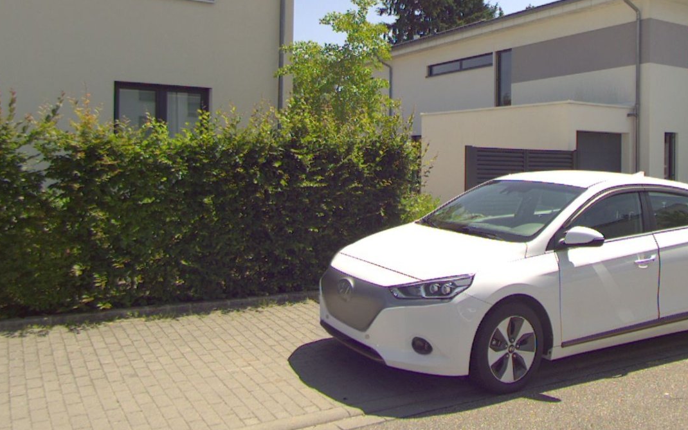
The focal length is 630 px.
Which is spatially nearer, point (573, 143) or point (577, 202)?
point (577, 202)

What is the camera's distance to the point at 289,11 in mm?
11971

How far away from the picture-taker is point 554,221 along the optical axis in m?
4.69

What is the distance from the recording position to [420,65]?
26.3 metres

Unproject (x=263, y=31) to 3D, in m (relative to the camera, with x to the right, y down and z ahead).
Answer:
(-1.50, -3.32, 11.75)

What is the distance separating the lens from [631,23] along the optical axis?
17454mm

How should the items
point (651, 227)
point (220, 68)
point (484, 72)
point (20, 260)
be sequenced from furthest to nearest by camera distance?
point (484, 72), point (220, 68), point (20, 260), point (651, 227)

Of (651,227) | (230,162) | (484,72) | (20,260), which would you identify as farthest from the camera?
(484,72)

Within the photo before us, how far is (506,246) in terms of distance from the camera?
14.7 feet

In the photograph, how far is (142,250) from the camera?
652 centimetres

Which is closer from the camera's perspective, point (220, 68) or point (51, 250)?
point (51, 250)

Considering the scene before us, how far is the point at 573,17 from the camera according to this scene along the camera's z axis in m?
19.3

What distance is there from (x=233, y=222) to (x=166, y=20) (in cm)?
544

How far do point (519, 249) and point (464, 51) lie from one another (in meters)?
20.6

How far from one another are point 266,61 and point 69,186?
249 inches

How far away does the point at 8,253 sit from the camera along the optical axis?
5999 millimetres

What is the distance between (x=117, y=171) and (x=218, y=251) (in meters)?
1.37

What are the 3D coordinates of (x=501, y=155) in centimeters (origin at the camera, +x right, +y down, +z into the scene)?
(378, -137, 1497)

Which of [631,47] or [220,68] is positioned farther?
[631,47]

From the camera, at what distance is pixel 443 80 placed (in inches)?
982

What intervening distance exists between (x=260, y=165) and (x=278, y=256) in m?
1.02

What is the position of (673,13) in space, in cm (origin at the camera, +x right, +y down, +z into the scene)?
(963, -565, 1765)

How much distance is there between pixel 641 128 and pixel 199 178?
1467 cm
